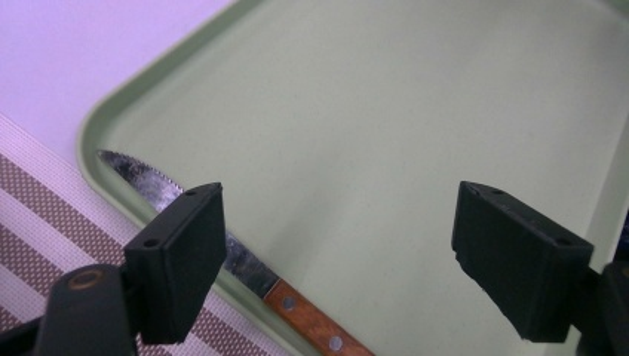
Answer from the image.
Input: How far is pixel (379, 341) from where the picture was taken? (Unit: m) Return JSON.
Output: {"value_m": 0.16}
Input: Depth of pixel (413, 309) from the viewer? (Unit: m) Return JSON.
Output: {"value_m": 0.17}
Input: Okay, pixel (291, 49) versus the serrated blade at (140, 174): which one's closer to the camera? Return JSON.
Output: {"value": "serrated blade at (140, 174)"}
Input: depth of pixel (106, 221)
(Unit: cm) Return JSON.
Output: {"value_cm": 16}
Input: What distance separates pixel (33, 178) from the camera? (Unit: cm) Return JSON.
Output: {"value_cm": 16}
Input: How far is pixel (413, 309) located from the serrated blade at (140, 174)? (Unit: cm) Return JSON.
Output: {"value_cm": 16}
